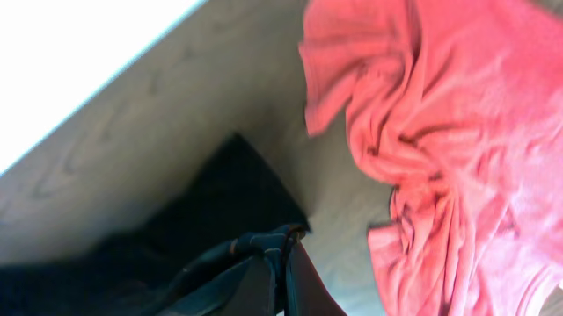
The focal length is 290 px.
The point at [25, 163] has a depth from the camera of 610 millimeters.
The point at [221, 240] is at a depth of 460 millimeters.
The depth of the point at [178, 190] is 496 millimeters.
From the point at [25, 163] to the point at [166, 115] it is 362 millimeters.
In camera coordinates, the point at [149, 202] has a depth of 508 millimeters.
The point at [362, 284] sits 393 millimeters from the camera.
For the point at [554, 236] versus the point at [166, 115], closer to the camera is the point at [554, 236].
